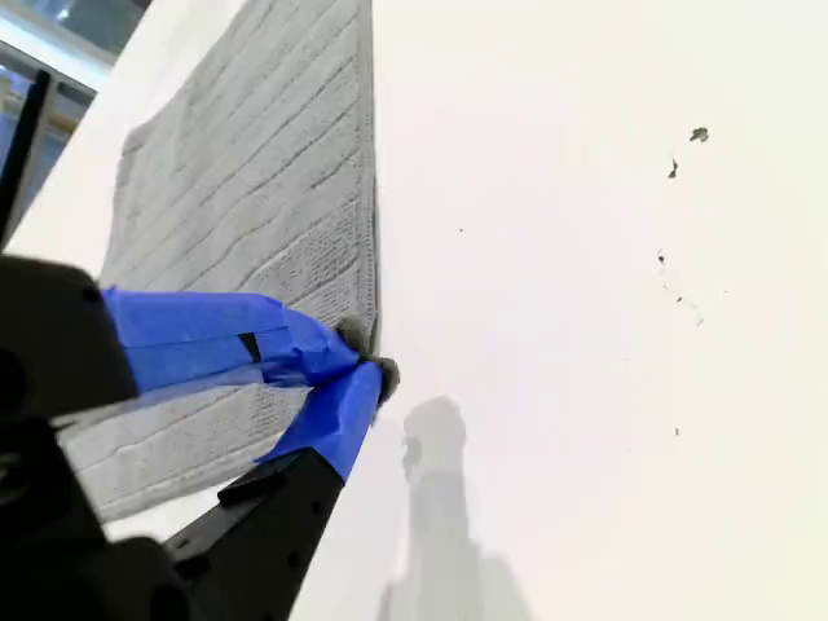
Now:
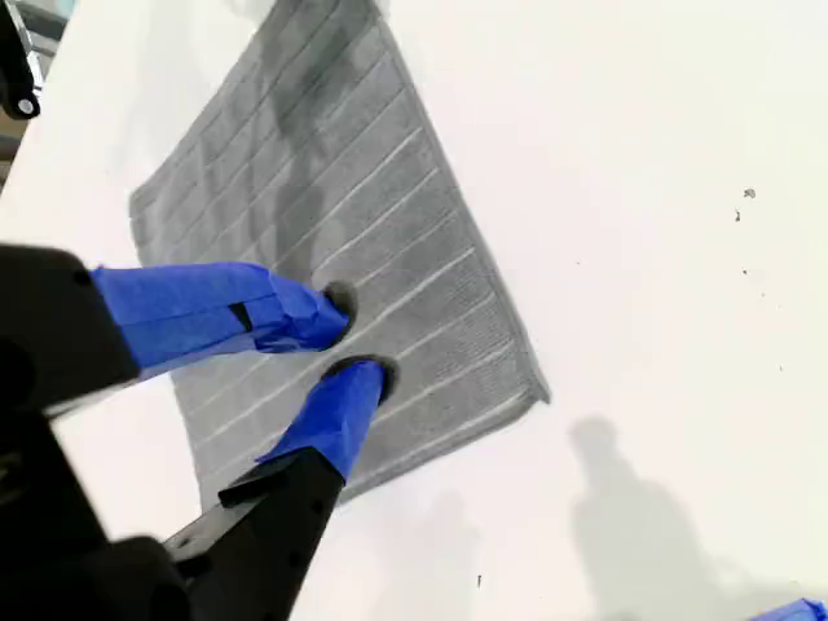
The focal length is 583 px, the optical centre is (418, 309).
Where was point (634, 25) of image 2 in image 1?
out of view
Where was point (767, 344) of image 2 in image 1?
[665, 369]
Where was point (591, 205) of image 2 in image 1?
[494, 145]
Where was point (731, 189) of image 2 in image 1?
[672, 124]
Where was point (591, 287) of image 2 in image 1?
[463, 257]
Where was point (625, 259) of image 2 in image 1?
[512, 220]
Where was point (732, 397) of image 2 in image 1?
[593, 449]
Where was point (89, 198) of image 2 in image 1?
[102, 139]
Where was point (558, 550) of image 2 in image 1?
out of view
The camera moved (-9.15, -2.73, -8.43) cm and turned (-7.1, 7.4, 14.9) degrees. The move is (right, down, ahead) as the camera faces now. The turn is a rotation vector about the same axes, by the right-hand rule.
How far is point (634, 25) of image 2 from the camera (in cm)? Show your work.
Match in image 1: out of view, so can't triangulate
Depth ≈ 24.8 cm
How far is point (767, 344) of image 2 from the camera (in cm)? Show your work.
Match in image 1: (665, 369)
Lens distortion: small
Corrected for the turn = (665, 369) rotated by (7.1, -7.4, -14.9) degrees = (579, 243)
Parallax in x = 579 - 767 = -188 px
Pixels from centre = 579 - 418 = 161 px
Depth = (focal length × move right - pixels from centre × move ahead) / parallax = (583 × (-9.15) - 161 × (-8.43)) / (-188) = (-5334.45 - (-1357.23)) / (-188) = -3977.22 / (-188) = 21.2 cm
